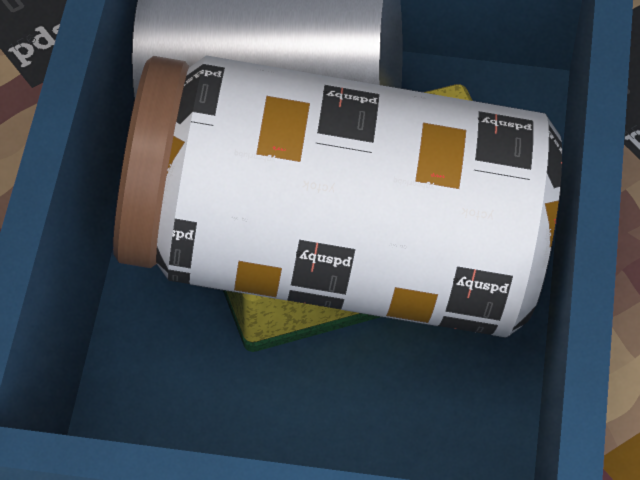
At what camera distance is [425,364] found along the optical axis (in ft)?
2.545

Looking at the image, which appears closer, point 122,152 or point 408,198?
point 408,198

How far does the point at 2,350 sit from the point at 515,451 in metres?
0.212

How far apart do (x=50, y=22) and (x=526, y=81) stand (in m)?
0.206

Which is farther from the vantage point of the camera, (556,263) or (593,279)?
(556,263)

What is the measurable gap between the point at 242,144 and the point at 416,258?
6.9 cm

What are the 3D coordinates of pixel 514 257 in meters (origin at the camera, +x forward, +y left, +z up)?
(0.678, -0.065, -0.006)

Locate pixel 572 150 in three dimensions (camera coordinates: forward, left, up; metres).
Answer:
(0.760, -0.094, 0.033)

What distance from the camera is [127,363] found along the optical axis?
2.539 feet

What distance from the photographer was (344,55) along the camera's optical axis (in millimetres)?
738

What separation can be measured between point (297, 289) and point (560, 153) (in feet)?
0.331

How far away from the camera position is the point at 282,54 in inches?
29.19

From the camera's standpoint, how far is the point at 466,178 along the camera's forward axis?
2.222ft

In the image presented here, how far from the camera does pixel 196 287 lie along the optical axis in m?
0.795

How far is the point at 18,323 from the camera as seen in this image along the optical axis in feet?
2.116

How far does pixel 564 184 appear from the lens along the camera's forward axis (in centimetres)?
78.9

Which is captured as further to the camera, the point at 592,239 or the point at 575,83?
the point at 575,83

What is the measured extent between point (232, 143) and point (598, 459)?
16.1 cm

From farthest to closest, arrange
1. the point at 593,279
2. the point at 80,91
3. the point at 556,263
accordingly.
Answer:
the point at 556,263, the point at 80,91, the point at 593,279

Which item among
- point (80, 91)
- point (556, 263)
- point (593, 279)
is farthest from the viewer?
point (556, 263)

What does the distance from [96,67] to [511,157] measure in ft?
0.503

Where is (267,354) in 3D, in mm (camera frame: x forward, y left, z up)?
(777, 20, -44)

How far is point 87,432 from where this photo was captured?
0.756 metres
